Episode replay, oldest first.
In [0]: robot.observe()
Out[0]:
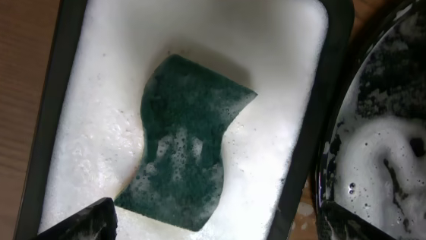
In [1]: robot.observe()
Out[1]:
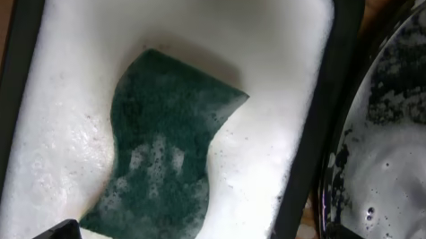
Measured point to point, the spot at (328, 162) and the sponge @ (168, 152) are 11.5 cm apart.
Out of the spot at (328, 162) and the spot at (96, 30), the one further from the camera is the spot at (328, 162).
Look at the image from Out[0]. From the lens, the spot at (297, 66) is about 19.6 cm away.
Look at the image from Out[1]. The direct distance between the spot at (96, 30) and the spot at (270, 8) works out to 11.0 cm.
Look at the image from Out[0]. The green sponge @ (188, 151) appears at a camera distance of 17.2 cm.
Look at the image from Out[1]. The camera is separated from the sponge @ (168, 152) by 17.2 cm.
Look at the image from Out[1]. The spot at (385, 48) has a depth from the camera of 22.5 cm.
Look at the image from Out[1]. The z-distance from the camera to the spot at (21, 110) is 17.0 cm.
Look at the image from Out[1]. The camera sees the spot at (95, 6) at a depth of 17.4 cm.
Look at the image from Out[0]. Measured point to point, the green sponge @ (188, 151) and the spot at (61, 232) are 10.9 cm apart.
